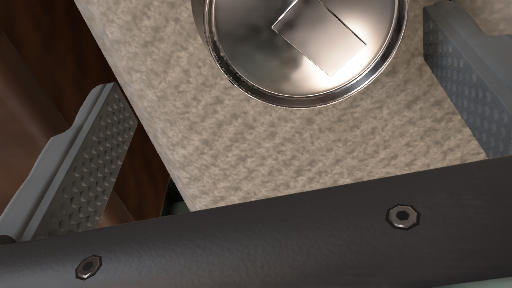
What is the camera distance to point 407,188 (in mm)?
62

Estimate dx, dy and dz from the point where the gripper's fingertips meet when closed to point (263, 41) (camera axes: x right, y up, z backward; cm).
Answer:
(-0.1, 0.2, 3.5)

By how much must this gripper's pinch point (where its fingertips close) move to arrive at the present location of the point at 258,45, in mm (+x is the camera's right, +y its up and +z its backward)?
(-3, 1, 34)

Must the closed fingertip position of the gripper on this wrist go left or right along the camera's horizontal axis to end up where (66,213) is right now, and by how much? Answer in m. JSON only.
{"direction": "left", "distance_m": 0.055}

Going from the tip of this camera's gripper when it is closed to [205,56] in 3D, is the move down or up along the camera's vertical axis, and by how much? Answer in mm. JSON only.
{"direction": "up", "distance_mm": 24}

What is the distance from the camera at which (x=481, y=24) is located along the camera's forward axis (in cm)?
15.2

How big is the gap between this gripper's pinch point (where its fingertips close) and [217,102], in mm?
111

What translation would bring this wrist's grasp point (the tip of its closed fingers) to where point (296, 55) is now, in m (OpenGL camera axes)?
(0.008, -0.002, 0.032)

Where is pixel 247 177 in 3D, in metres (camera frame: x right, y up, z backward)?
(-0.006, -0.024, -0.299)

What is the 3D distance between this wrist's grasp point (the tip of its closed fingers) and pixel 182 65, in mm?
104

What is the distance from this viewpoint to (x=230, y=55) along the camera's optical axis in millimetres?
119

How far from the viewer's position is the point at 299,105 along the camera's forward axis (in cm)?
12.6

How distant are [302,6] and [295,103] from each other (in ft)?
0.100

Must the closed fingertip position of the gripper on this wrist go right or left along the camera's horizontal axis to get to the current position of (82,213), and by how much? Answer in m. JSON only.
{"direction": "left", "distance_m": 0.053}

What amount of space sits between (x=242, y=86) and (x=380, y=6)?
0.044 meters

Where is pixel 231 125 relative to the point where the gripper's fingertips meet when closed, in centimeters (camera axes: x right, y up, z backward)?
(-2.0, -1.5, -11.8)

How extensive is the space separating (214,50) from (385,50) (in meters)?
0.049

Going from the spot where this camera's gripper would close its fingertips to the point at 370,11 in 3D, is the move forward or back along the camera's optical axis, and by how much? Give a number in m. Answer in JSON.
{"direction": "back", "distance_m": 0.040}

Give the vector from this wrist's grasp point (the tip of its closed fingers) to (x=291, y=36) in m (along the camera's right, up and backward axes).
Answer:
(0.006, 0.003, 0.037)

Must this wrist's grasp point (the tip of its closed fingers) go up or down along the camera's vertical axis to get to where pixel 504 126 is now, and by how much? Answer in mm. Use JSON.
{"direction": "down", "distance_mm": 23}
